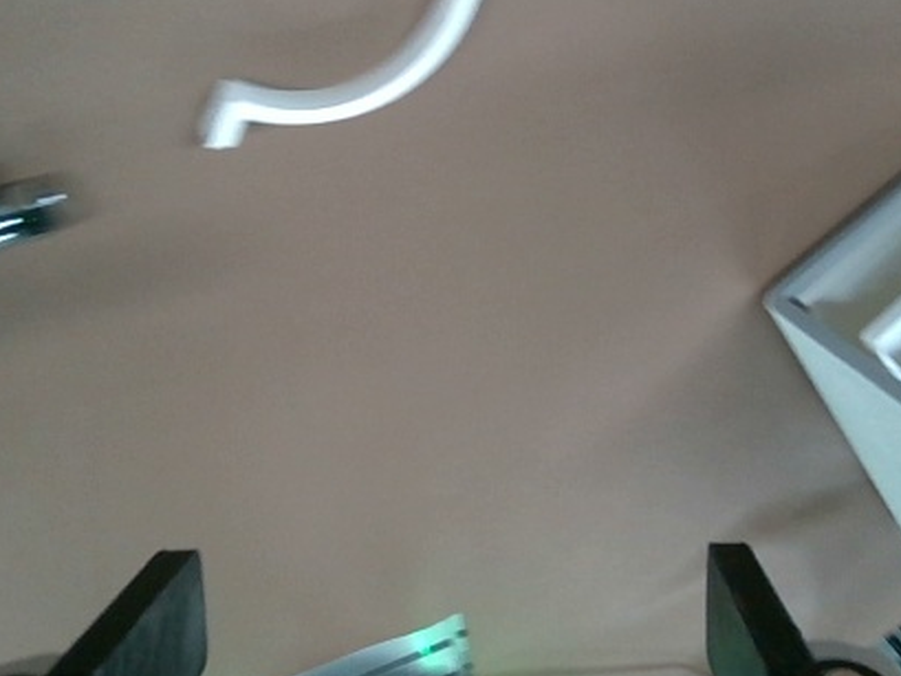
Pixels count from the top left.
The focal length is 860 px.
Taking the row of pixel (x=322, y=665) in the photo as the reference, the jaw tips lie above it.
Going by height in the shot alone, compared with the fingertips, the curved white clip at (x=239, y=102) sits higher.
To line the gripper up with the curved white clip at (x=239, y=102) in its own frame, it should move 11.0 cm to the left and 10.5 cm up.
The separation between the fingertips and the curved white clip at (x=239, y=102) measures 26.7 cm.
